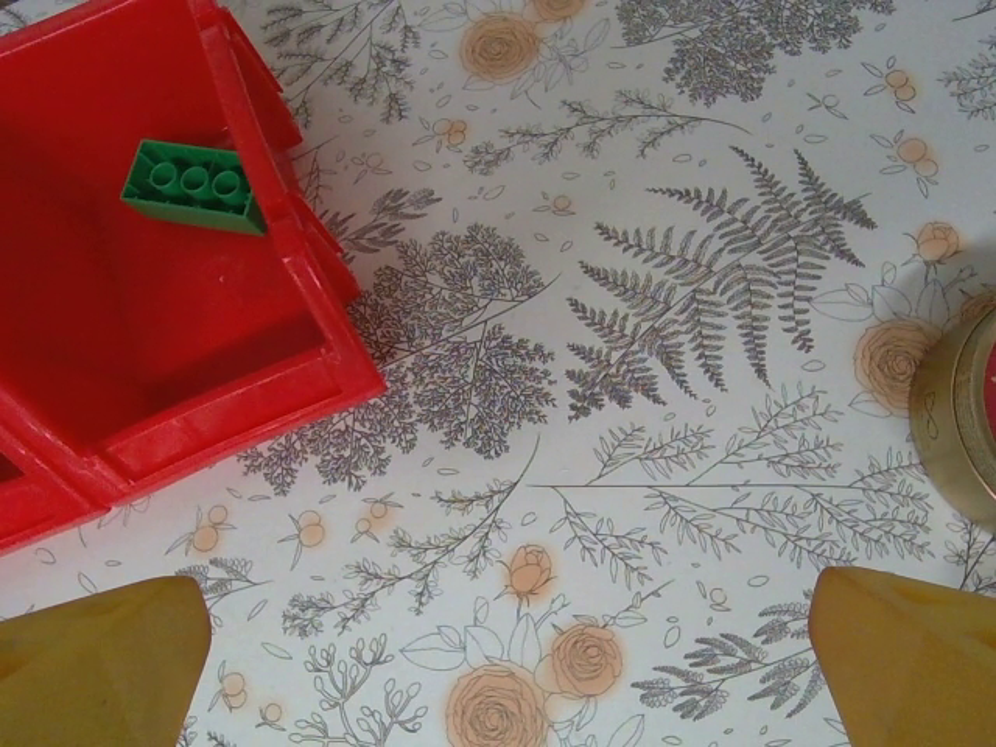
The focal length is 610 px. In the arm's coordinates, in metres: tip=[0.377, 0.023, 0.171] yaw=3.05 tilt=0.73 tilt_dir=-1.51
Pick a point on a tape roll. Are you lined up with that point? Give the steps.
Tape roll: pixel (957, 408)
Where the gripper would land if lowered straight down: (556, 568)
Error right in the picture ≈ 0.145 m
Error up in the picture ≈ 0.052 m
Picture right, in the arm's axes = (cos(yaw), sin(yaw)) = (cos(3.05), sin(3.05)) = (-0.996, 0.091)
Picture up, in the arm's axes = (-sin(yaw), cos(yaw)) = (-0.091, -0.996)
Move = error right × picture right + error up × picture up = 0.145 × (-0.996, 0.091) + 0.052 × (-0.091, -0.996) = (-0.149, -0.039) m
New position = tip + move = (0.377, 0.023) + (-0.149, -0.039) = (0.228, -0.016) m
Distance to move = √((-0.149)² + (-0.039)²) = 0.154 m
Lined up (within 0.02 m)? 0.154 ≥ 0.02, so no
